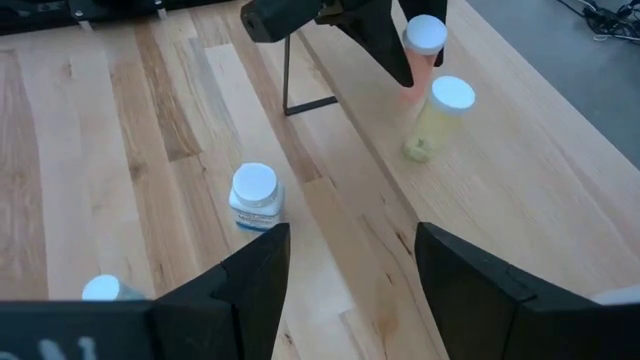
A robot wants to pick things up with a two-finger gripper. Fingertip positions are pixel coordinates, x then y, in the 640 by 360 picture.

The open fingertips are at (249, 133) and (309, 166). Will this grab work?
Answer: No

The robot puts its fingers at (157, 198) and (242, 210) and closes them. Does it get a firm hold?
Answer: No

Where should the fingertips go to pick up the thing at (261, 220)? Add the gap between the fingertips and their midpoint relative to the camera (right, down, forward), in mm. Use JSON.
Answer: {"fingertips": [[215, 194], [297, 208]], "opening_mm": 80, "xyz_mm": [-69, 17, 315]}

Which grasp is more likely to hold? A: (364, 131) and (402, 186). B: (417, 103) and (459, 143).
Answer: B

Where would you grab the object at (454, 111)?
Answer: [[402, 107], [468, 141]]

